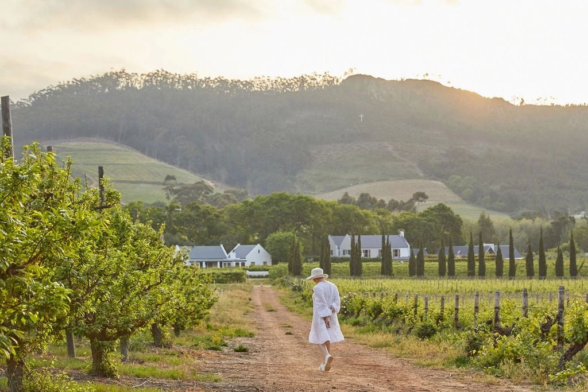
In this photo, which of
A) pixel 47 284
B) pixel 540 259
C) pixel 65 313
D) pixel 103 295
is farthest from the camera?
pixel 540 259

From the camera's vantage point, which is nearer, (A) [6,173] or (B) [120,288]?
(A) [6,173]

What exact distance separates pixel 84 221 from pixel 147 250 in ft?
22.7

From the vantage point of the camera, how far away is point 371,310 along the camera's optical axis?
27375mm

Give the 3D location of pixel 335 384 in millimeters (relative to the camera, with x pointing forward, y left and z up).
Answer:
(12500, -733, -3371)

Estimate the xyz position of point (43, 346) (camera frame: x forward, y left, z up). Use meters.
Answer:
(9.23, 3.30, -1.99)

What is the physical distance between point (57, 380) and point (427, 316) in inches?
562

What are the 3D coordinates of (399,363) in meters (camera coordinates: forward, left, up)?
(17.17, -2.60, -4.10)

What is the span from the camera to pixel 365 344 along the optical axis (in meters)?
22.3

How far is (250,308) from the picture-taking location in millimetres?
41000

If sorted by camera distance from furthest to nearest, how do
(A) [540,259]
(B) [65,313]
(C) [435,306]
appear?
(A) [540,259]
(C) [435,306]
(B) [65,313]

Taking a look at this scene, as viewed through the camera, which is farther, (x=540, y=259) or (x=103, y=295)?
(x=540, y=259)

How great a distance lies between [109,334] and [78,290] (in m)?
2.41

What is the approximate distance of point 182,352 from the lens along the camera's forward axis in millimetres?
18891

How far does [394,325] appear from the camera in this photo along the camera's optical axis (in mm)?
24656

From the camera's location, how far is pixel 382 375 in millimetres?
14508

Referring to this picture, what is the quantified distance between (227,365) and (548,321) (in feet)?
24.1

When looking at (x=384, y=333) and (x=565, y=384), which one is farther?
(x=384, y=333)

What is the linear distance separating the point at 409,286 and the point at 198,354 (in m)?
38.4

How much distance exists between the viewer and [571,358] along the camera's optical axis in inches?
526

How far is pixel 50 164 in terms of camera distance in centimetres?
848

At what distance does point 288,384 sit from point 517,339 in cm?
511

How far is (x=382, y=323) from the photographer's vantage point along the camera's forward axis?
25750 millimetres
